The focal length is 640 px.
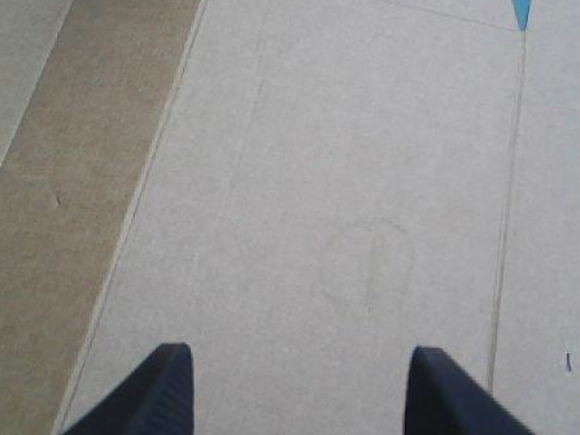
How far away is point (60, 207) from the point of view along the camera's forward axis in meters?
0.340

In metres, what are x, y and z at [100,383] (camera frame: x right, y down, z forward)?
(-0.088, 0.077, 0.299)

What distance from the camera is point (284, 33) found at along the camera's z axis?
381mm

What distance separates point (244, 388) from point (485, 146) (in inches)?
7.09

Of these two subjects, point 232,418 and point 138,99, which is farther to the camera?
point 138,99

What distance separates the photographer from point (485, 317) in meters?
0.309

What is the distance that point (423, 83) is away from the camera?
36.4 centimetres

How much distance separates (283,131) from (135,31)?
114 mm

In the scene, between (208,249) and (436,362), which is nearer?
(436,362)

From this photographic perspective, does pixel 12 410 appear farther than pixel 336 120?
No

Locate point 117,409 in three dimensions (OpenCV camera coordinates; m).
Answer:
(-0.025, 0.027, 0.092)

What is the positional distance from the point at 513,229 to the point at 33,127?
10.48 inches

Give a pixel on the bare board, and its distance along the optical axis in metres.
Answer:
[373,200], 0.335 metres

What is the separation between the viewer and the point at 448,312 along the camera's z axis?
1.020ft

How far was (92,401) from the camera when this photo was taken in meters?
0.296

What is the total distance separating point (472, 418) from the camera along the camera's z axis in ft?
0.299

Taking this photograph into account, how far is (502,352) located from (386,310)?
0.187ft

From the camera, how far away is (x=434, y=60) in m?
0.370
